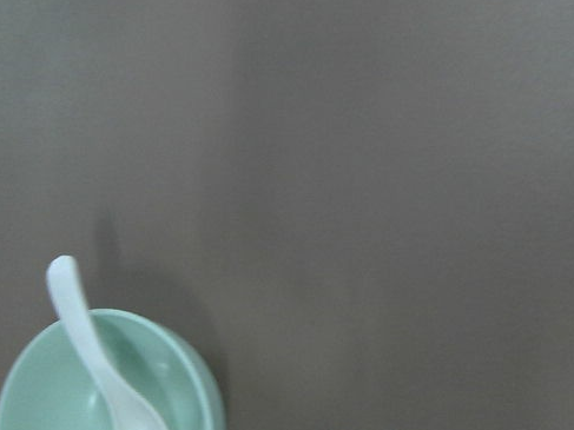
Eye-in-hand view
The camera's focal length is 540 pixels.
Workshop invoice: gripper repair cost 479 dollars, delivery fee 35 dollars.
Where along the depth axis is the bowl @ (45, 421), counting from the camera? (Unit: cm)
32.1 cm

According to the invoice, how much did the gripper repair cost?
479 dollars

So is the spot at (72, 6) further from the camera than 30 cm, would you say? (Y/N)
Y

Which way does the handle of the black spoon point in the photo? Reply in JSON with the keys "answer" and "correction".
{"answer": "toward the upper left", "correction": "the spoon is white, not black"}

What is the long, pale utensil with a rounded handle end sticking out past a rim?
It is a spoon.

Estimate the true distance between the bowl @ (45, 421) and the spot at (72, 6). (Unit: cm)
29.4 cm

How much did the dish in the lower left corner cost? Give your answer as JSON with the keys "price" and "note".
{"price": null, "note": "The photo can't show what it cost."}

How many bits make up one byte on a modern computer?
Eight bits

